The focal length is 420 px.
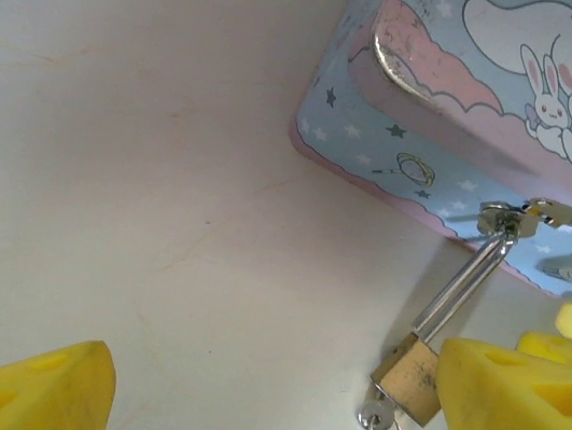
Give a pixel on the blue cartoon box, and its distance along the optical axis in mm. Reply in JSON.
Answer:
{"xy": [483, 108], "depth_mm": 123}

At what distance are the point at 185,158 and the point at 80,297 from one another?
0.065 meters

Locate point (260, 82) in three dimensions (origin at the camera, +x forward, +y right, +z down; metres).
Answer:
(0.184, -0.011, -0.058)

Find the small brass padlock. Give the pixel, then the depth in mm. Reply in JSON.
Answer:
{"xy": [409, 376], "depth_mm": 173}

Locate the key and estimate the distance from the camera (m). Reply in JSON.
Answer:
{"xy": [377, 416], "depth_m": 0.181}

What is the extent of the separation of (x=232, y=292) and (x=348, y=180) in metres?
0.071

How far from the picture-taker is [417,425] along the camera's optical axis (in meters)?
0.186

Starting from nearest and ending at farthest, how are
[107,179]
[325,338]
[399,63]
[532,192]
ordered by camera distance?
1. [399,63]
2. [532,192]
3. [107,179]
4. [325,338]

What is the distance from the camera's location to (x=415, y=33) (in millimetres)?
119

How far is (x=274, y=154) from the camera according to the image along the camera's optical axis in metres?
0.182

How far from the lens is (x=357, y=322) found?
0.603ft

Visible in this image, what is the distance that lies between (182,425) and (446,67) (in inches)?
5.86

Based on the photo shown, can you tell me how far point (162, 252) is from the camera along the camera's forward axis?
16.0 cm

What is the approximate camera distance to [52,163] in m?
0.151

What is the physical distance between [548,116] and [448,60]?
0.128 ft

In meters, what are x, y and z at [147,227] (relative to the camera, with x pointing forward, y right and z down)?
(0.160, -0.053, 0.005)

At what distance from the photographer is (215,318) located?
0.537 feet

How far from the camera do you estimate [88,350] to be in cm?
8.4

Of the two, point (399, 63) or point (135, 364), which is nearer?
point (399, 63)
